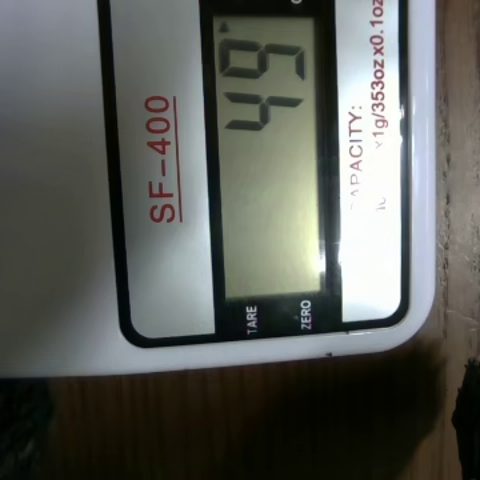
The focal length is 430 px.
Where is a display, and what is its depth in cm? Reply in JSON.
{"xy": [264, 52], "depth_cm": 8.4}
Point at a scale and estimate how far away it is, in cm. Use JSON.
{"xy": [170, 215], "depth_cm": 8.3}
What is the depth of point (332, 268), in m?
0.089
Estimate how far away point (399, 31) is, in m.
0.087
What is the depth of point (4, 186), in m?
0.079
